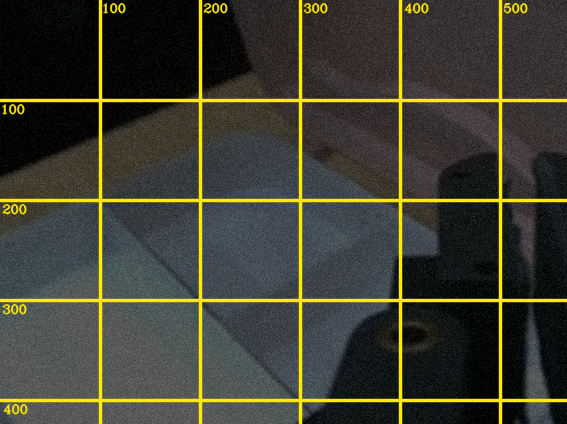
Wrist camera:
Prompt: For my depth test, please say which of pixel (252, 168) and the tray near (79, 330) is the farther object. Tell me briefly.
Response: That would be pixel (252, 168).

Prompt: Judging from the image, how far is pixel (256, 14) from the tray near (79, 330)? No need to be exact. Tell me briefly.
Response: 147 mm

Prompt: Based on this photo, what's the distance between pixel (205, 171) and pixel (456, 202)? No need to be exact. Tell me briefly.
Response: Somewhere around 268 mm.

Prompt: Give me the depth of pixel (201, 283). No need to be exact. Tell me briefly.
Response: 315 mm, roughly.

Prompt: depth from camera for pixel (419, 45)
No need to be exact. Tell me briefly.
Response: Around 259 mm.

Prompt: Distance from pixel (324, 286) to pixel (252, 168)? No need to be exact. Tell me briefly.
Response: About 98 mm apart.

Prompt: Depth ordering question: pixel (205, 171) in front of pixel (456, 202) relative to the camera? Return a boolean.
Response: false

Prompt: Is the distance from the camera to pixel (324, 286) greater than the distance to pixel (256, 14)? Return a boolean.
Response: false

